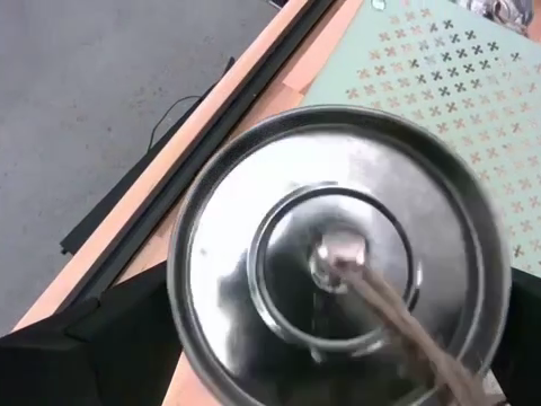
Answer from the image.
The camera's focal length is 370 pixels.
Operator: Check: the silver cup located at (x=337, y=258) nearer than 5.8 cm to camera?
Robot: No
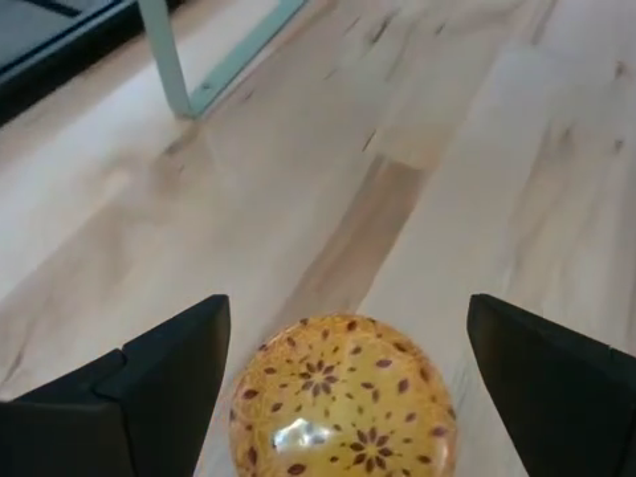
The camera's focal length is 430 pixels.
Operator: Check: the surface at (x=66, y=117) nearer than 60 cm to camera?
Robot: Yes
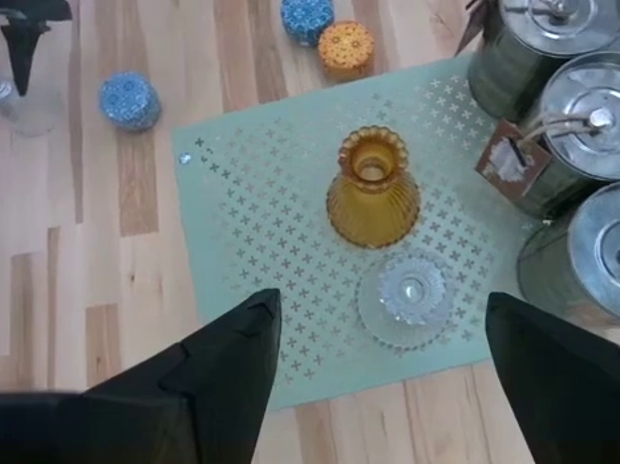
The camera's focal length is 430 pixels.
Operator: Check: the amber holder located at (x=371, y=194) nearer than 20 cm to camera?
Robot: No
